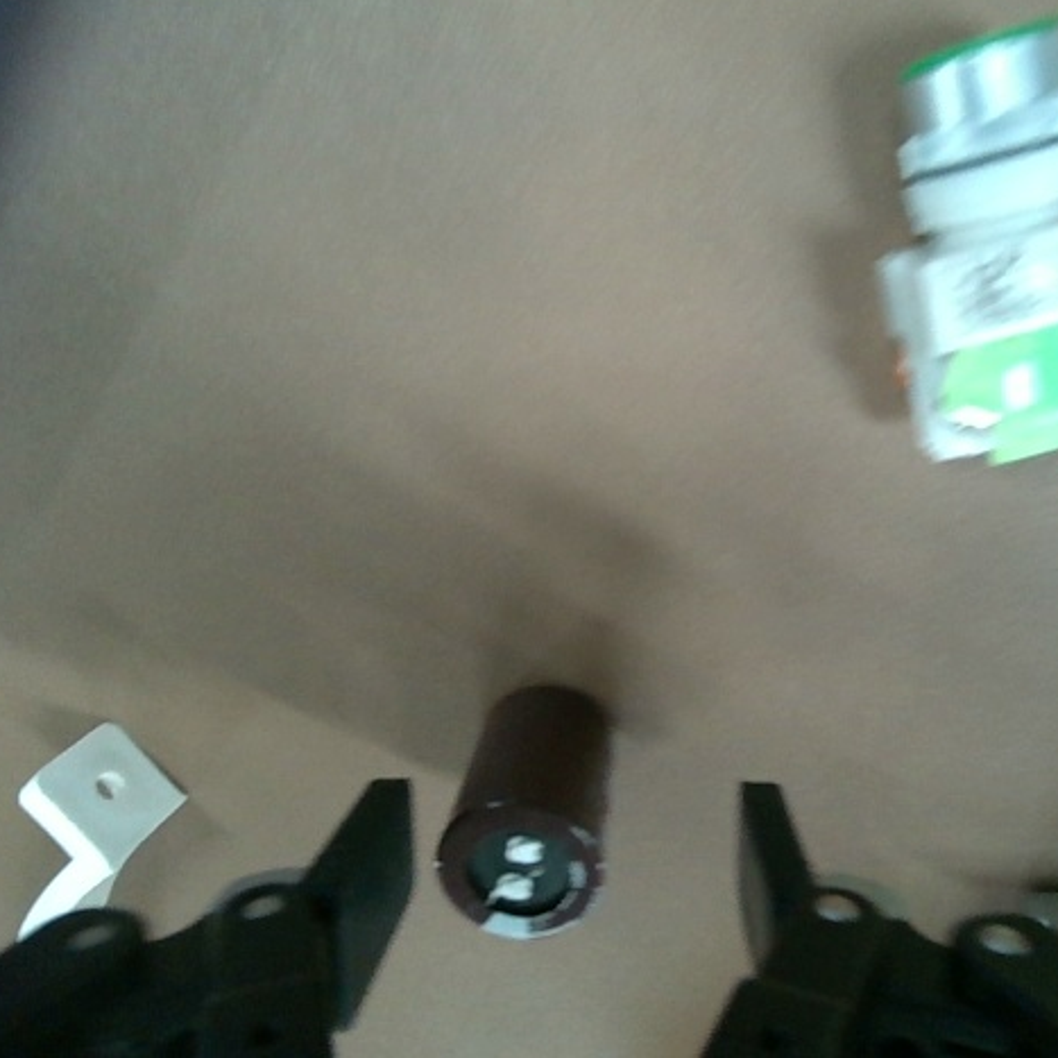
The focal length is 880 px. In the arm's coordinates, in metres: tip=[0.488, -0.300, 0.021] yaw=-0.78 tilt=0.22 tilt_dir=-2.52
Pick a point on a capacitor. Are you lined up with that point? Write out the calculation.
Capacitor: pixel (531, 814)
Going straight down, the gripper lands at: (572, 856)
Offset right in the picture ≈ -0.006 m
Offset up in the picture ≈ 0.014 m
Picture right, in the arm's axes = (cos(yaw), sin(yaw)) = (cos(-0.78), sin(-0.78)) = (0.711, -0.703)
Picture up, in the arm's axes = (-sin(yaw), cos(yaw)) = (0.703, 0.711)
Move = offset right · picture right + offset up · picture up = -0.006 · (0.711, -0.703) + 0.014 · (0.703, 0.711) = (0.006, 0.014) m
Target = tip + move = (0.488, -0.300) + (0.006, 0.014) = (0.494, -0.286) m
Distance to move = √(0.006² + 0.014²) = 0.015 m
Lined up (within 0.02 m)? 0.015 < 0.02, so yes
